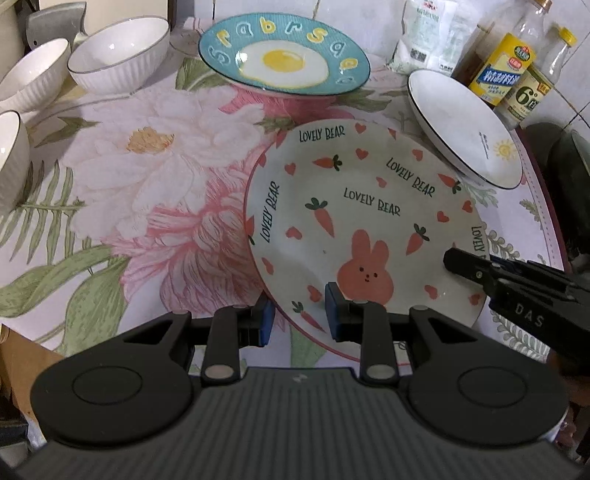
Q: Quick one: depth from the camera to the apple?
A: Not in view.
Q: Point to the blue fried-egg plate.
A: <284, 63>
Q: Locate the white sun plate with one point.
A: <465, 126>
